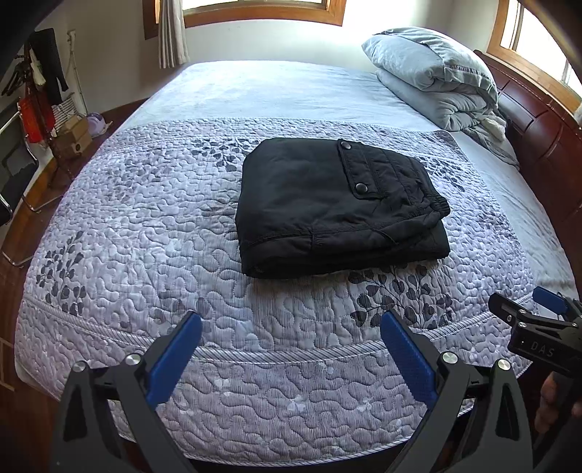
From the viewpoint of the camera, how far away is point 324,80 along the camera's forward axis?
0.873m

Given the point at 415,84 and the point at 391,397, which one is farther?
the point at 415,84

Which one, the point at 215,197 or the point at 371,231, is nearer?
the point at 371,231

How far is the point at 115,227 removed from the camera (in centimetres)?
31.6

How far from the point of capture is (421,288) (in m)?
0.310

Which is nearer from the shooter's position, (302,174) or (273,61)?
(302,174)

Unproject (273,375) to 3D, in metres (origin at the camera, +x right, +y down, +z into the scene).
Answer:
(-0.021, 0.151, 0.235)

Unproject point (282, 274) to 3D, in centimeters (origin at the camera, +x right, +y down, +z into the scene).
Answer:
(-1.0, 3.2, 27.2)

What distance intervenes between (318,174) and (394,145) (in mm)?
421

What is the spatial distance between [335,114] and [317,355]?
715 millimetres

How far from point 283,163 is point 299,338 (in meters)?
0.241

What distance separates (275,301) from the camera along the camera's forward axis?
28.1 centimetres

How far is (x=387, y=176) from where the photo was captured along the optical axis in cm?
32.0

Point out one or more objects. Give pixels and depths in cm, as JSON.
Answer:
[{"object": "folded pants", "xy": [338, 207], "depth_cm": 28.8}]

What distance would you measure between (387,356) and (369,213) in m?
0.198

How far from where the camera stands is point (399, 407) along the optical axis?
0.214m

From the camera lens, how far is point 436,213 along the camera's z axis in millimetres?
284

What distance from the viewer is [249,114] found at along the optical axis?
0.607m
